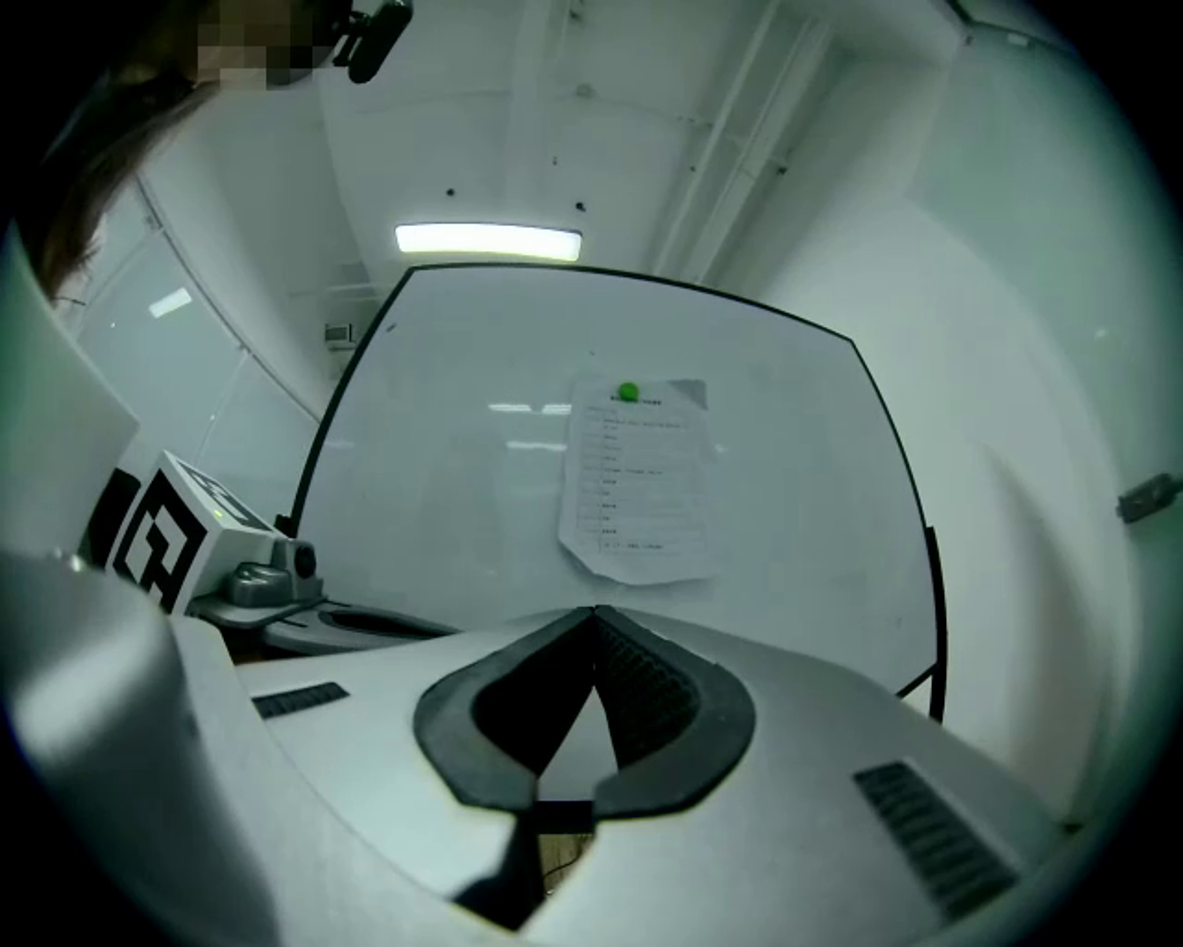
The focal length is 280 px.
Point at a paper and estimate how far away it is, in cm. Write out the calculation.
Position in the image: (640, 483)
Edge pixels: (562, 481), (712, 481)
Size in the image = 712 − 562 = 150 px
Actual size ≈ 20.7 cm
Depth = focal length × actual size / size in the image = 280 × 20.7 / 150 = 38.6 cm
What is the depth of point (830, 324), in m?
1.105
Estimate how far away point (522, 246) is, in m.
1.433
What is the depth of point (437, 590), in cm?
28.4
